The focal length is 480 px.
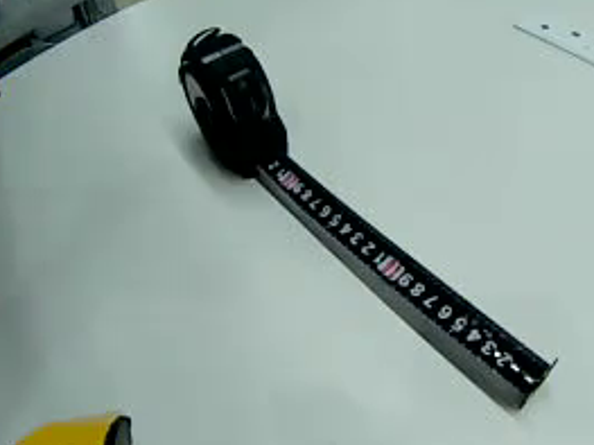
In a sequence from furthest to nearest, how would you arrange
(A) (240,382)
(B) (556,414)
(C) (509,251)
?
(C) (509,251), (A) (240,382), (B) (556,414)

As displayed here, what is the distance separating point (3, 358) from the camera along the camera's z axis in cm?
27.5

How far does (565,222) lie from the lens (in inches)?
10.75

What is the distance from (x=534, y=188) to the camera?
0.30 meters

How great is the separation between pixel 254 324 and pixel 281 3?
428 millimetres

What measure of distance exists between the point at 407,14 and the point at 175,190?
0.32 meters

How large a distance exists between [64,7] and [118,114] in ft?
2.46

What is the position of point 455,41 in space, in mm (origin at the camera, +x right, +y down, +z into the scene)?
(154, -180, 434)

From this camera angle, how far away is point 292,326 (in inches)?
10.31

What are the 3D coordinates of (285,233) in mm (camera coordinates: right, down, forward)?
(-7, 7, 306)

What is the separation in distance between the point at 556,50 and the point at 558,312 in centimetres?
30.0

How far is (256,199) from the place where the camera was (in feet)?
1.08

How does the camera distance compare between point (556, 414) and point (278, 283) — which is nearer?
point (556, 414)

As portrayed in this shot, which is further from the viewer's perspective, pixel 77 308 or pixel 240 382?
pixel 77 308

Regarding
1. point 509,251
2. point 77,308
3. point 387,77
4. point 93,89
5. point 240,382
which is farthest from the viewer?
point 93,89

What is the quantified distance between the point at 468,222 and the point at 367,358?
11.0cm

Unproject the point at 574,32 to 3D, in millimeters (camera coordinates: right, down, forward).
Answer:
(294, -205, 425)

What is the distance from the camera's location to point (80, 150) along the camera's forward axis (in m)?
0.41

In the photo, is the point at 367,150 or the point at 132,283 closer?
the point at 132,283

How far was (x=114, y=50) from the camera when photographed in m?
0.54

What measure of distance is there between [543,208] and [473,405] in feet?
0.47

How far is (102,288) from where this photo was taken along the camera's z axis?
0.30 metres

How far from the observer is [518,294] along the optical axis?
24.8 cm
